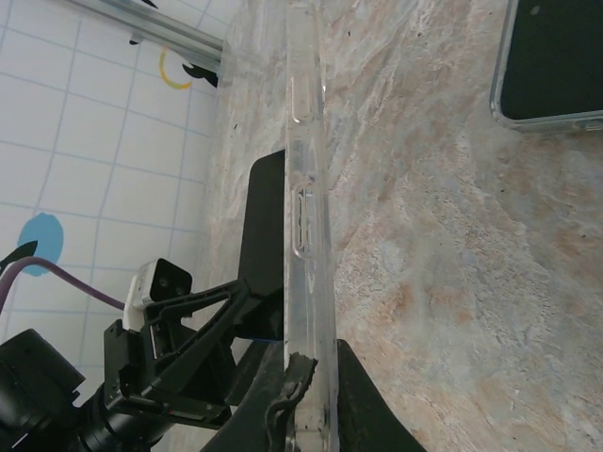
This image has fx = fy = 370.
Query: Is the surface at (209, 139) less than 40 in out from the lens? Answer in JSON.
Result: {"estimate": true}
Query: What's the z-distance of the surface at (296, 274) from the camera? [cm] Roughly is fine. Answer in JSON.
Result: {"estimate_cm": 8}
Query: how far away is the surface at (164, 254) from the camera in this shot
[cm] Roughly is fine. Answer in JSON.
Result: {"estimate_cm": 57}
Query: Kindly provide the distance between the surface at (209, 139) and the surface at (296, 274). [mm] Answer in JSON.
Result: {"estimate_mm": 599}
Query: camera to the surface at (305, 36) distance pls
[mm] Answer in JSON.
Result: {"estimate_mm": 116}
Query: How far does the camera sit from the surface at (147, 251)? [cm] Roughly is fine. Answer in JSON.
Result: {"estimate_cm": 56}
